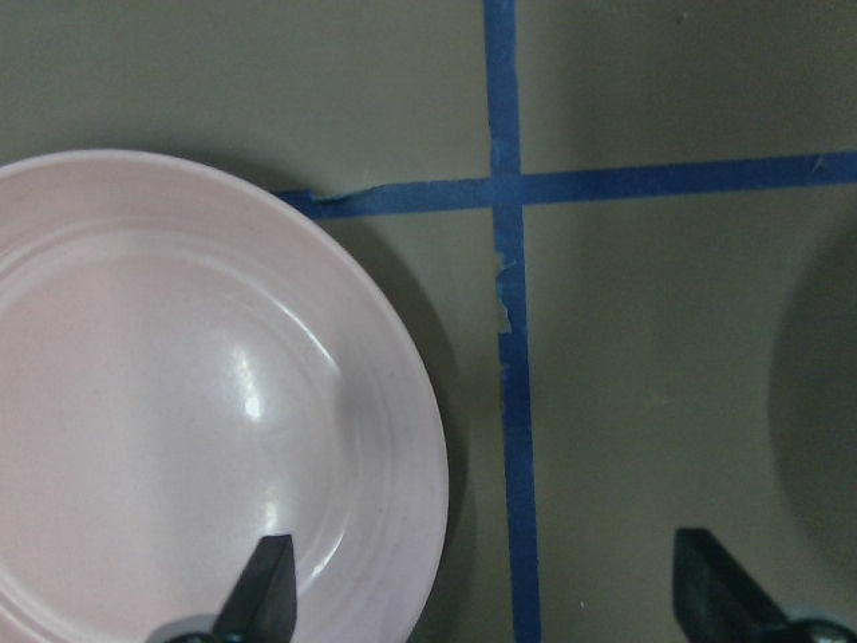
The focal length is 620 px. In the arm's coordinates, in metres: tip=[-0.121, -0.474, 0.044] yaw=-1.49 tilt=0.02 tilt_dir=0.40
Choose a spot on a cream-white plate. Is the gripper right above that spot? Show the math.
Cream-white plate: pixel (216, 387)
Spot straight below the gripper: (469, 472)
Error right in the picture ≈ -0.087 m
Error up in the picture ≈ 0.032 m
Picture right, in the arm's axes = (cos(yaw), sin(yaw)) = (cos(-1.49), sin(-1.49)) = (0.081, -0.997)
Picture up, in the arm's axes = (-sin(yaw), cos(yaw)) = (0.997, 0.081)
Move = error right × picture right + error up × picture up = -0.087 × (0.081, -0.997) + 0.032 × (0.997, 0.081) = (0.025, 0.089) m
Target = tip + move = (-0.121, -0.474) + (0.025, 0.089) = (-0.096, -0.385) m
Length of the move = √(0.025² + 0.089²) = 0.092 m
Lined up (within 0.02 m)? 0.092 ≥ 0.02, so no
